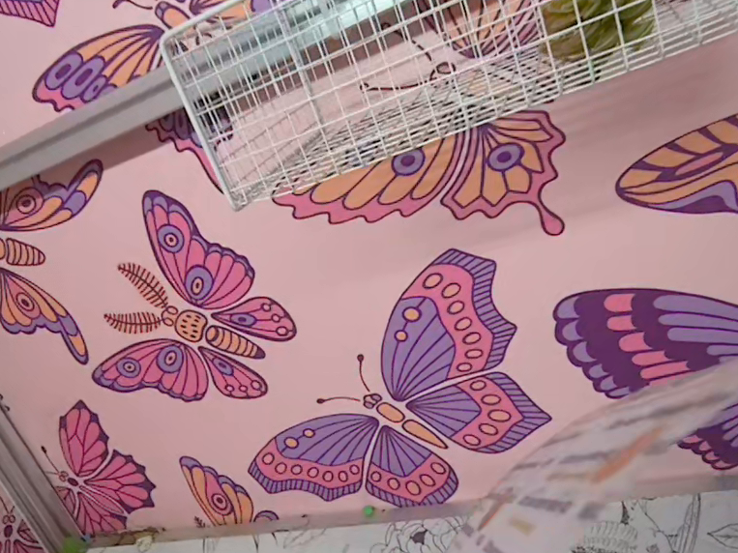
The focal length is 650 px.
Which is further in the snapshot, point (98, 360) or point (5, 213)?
point (98, 360)

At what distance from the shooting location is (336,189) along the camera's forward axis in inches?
20.69

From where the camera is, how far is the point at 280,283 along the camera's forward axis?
0.57 m

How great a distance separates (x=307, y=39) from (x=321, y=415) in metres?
0.32

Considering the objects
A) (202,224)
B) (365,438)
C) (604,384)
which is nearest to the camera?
(604,384)

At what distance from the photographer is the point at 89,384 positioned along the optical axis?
27.01 inches

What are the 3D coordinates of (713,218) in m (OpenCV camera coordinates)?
(0.232, -0.035, 0.458)

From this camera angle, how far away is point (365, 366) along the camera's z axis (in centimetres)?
58.1

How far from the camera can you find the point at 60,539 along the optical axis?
76.9 cm

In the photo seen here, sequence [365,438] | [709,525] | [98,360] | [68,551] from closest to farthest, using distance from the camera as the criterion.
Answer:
[709,525] < [365,438] < [98,360] < [68,551]

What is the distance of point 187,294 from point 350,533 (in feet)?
0.85

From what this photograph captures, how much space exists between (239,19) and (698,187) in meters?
0.34

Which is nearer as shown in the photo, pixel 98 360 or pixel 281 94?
pixel 281 94

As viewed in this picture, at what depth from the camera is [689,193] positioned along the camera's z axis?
457mm

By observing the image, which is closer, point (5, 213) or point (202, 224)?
point (202, 224)

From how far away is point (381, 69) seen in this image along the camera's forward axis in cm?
47.8

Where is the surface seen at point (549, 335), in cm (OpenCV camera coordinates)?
(14.1, 4.5, 52.1)

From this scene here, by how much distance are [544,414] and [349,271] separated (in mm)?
198

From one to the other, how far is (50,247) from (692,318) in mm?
567

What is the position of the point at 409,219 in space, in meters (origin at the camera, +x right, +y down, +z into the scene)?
(0.030, -0.040, 0.518)

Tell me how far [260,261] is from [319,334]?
0.264 feet

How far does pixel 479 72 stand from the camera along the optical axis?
1.533ft

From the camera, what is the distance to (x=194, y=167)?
55.2 centimetres
